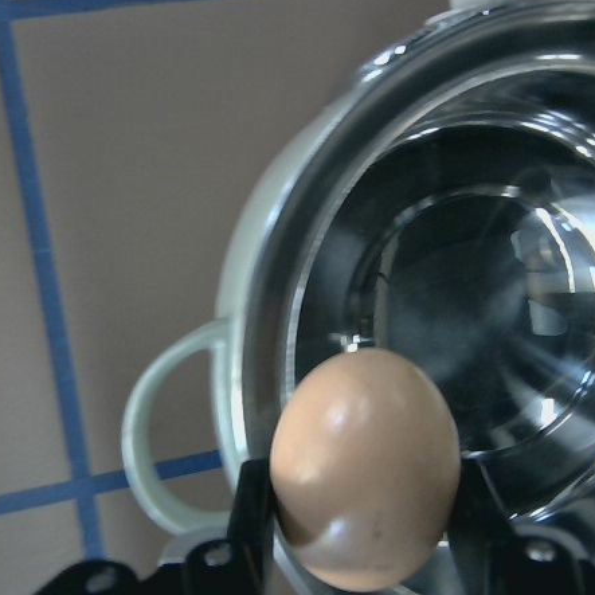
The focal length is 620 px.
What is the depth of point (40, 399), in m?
0.314
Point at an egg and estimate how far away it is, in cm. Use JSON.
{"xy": [365, 443], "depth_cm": 12.8}
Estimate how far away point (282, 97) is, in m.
0.322
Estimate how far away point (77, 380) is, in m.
0.316
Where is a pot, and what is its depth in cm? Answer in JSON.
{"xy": [505, 212], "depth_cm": 30.3}
